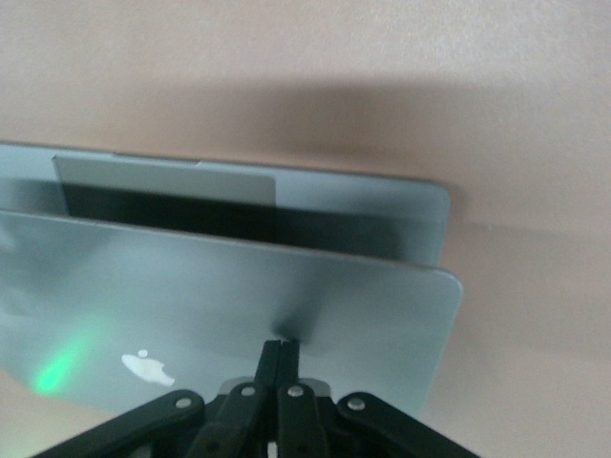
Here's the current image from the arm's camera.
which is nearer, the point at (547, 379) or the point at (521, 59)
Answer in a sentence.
Of the point at (547, 379) and the point at (521, 59), the lower depth value goes to the point at (521, 59).
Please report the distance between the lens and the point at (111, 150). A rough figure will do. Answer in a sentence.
The range from the camera to the point at (111, 150) is 206 millimeters.
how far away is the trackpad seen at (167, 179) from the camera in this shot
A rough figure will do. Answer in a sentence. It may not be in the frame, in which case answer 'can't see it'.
The trackpad seen at (167, 179) sits 197 millimeters from the camera.
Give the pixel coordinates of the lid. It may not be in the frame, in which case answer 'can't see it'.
(239, 286)
